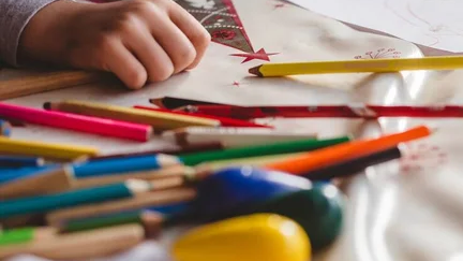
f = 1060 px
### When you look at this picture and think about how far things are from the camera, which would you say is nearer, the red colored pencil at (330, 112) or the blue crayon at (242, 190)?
blue crayon

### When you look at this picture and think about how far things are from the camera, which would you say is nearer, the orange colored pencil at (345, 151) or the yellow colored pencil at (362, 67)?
orange colored pencil

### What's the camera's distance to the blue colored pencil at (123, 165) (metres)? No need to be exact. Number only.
0.53

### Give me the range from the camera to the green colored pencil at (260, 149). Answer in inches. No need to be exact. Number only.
22

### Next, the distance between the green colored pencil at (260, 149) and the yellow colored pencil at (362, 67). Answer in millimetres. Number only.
144

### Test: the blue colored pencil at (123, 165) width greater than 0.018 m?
No.

